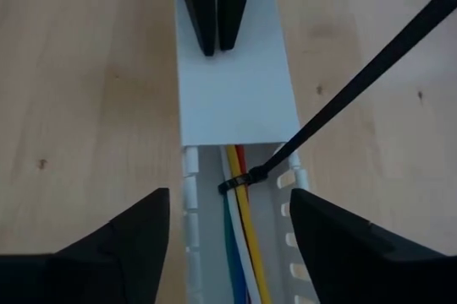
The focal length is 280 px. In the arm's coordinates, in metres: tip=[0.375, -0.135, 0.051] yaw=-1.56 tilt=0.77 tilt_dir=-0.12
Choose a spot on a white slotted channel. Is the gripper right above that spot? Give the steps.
White slotted channel: at (195, 210)
Going straight down, the gripper lands at: (213, 216)
Offset right in the picture ≈ -0.013 m
Offset up in the picture ≈ -0.004 m
Picture right, in the arm's axes = (cos(yaw), sin(yaw)) = (cos(-1.56), sin(-1.56)) = (0.011, -1.000)
Picture up, in the arm's axes = (-sin(yaw), cos(yaw)) = (1.000, 0.011)
Move = offset right × picture right + offset up × picture up = -0.013 × (0.011, -1.000) + (-0.004) × (1.000, 0.011) = (-0.004, 0.013) m
New position = tip + move = (0.375, -0.135) + (-0.004, 0.013) = (0.371, -0.122) m
Length of the move = √((-0.004)² + 0.013²) = 0.014 m
Lined up (within 0.02 m)? 0.014 < 0.02, so yes
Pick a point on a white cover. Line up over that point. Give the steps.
White cover: at (234, 93)
Going straight down, the gripper lands at: (213, 216)
Offset right in the picture ≈ 0.002 m
Offset up in the picture ≈ 0.044 m
Picture right, in the arm's axes = (cos(yaw), sin(yaw)) = (cos(-1.56), sin(-1.56)) = (0.011, -1.000)
Picture up, in the arm's axes = (-sin(yaw), cos(yaw)) = (1.000, 0.011)
Move = offset right × picture right + offset up × picture up = 0.002 × (0.011, -1.000) + 0.044 × (1.000, 0.011) = (0.044, -0.002) m
New position = tip + move = (0.375, -0.135) + (0.044, -0.002) = (0.419, -0.137) m
Length of the move = √(0.044² + (-0.002)²) = 0.044 m
Lined up already (within 0.02 m)? 0.044 ≥ 0.02, so no
